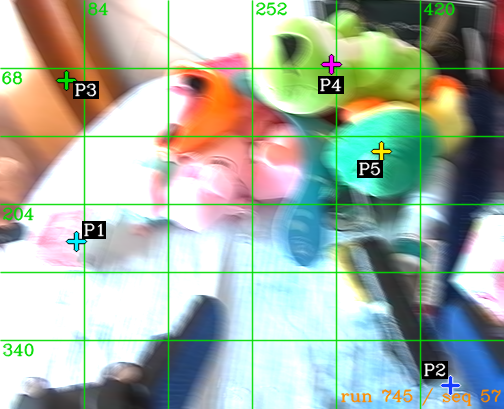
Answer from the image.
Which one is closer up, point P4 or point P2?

point P2

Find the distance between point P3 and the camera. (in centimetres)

approx. 78.4 cm

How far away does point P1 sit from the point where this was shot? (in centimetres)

approx. 45.3 cm

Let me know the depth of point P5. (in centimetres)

approx. 28.8 cm

